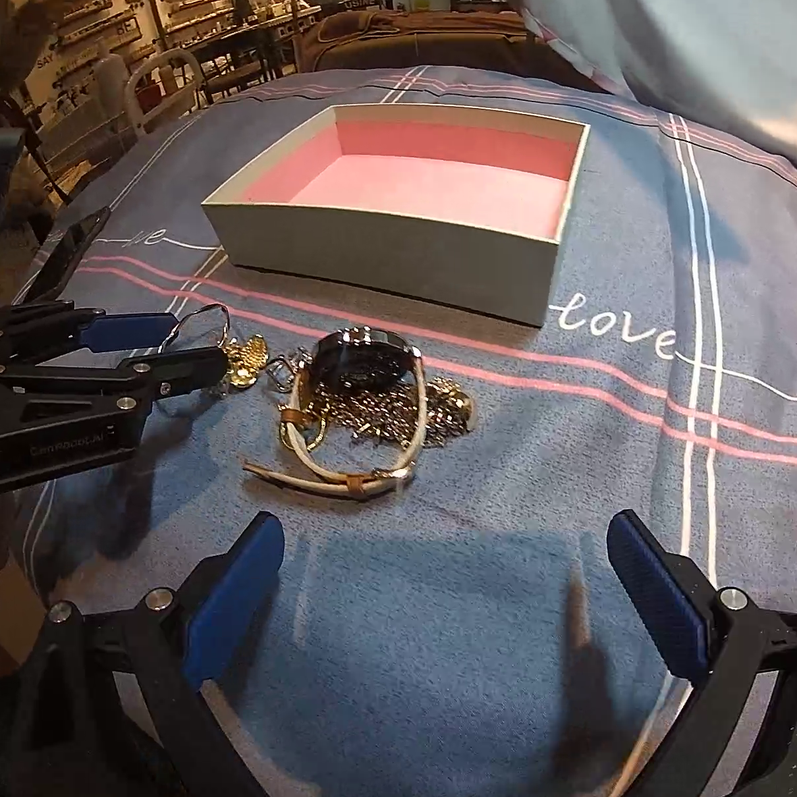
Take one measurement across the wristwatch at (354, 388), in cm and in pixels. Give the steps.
True size ≈ 6.3 cm
Endpoints: (319, 493), (375, 329)
Size in pixels = sqrt((375 - 319)^2 + (493 - 329)^2) = 173 px
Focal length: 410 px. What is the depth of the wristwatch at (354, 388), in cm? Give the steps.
Distance = focal length * true size / size in pixels = 410 * 6.3 / 173 = 14.9 cm
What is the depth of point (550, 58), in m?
0.425
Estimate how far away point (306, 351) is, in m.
0.188
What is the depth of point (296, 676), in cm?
10.9
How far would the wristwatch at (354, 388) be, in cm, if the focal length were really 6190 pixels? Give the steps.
Distance = focal length * true size / size in pixels = 6190 * 6.3 / 173 = 225.4 cm
